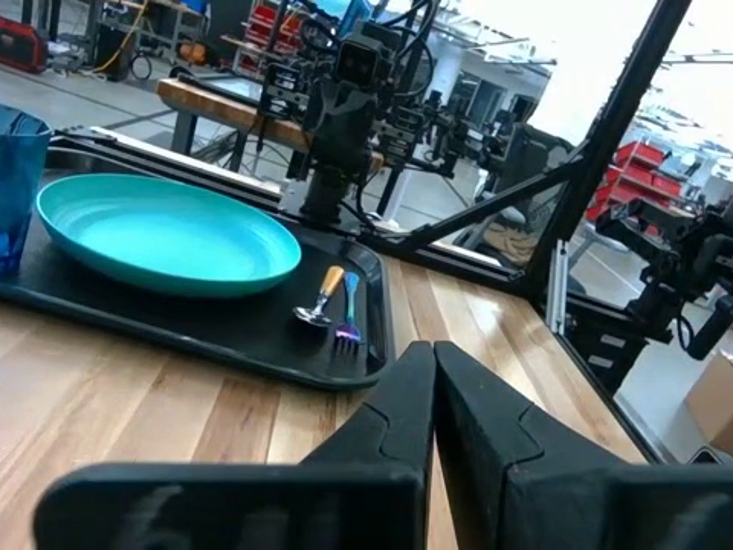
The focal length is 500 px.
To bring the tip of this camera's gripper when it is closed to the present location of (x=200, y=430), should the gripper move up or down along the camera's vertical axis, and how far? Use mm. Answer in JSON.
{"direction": "down", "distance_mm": 82}

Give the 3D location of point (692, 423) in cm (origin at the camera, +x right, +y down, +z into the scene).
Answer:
(178.3, 81.5, 258.7)

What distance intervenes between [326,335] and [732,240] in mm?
648

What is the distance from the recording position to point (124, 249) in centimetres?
49.6

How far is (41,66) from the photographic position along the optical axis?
15.055ft

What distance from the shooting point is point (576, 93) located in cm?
460.7

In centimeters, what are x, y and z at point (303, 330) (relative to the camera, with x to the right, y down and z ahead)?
(-6.0, 5.4, 47.8)

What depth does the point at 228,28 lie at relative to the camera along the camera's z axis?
193.46 inches

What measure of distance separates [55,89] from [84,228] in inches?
181.13

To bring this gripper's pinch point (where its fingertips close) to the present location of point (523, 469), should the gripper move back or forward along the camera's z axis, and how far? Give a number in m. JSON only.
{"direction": "back", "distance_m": 0.053}

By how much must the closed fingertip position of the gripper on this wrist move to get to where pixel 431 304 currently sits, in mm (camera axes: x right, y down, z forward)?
(71, 20, 543)

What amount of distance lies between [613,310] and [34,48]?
5.345 metres

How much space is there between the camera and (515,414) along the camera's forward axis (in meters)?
0.070

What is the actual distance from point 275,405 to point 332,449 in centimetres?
32.6

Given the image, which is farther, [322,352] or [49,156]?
[49,156]

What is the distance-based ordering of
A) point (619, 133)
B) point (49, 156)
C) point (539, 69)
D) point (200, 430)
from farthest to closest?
point (539, 69)
point (619, 133)
point (49, 156)
point (200, 430)

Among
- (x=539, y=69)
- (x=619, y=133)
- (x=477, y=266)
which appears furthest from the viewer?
(x=539, y=69)

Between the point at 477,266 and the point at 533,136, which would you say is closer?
the point at 477,266

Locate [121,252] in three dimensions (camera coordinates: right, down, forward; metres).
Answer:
(-0.236, -0.021, 0.487)

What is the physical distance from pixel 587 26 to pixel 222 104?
158.85 inches

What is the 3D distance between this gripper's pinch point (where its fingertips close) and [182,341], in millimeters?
317

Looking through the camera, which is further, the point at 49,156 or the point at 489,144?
the point at 489,144

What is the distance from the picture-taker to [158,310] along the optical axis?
42.7cm

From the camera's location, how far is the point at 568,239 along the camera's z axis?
0.772 m

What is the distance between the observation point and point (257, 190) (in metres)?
0.791

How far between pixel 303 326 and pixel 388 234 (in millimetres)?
333

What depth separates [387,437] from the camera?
0.209 ft
